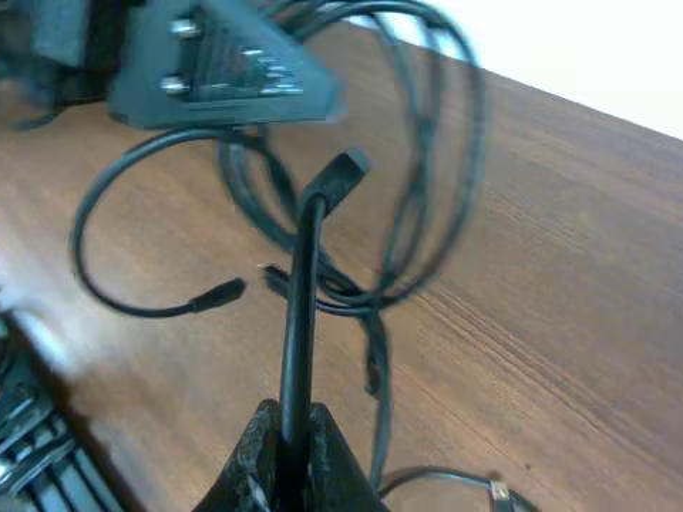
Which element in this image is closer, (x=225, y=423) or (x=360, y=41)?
(x=225, y=423)

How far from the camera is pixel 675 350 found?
458 mm

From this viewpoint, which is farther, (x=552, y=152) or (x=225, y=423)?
(x=552, y=152)

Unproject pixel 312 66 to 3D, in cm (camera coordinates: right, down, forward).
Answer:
(-1.2, -7.3, 17.8)

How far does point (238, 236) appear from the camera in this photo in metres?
0.560

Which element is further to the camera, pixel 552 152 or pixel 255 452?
pixel 552 152

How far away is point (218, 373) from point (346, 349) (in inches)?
5.16

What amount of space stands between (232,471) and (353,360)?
1.327 feet

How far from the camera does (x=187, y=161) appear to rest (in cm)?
64.7

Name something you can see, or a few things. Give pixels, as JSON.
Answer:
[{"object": "cord", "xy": [302, 307]}, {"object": "black plug", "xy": [337, 169]}]

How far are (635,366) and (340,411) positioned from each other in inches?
10.85

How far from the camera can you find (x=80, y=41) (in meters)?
0.149

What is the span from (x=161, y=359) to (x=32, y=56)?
14.73 inches

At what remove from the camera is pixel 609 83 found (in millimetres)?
647

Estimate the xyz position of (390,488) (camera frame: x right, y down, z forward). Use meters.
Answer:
(0.040, 0.195, 0.391)

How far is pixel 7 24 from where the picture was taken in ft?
0.512

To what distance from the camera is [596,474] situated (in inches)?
15.56

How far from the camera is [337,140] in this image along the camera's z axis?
66.0 centimetres
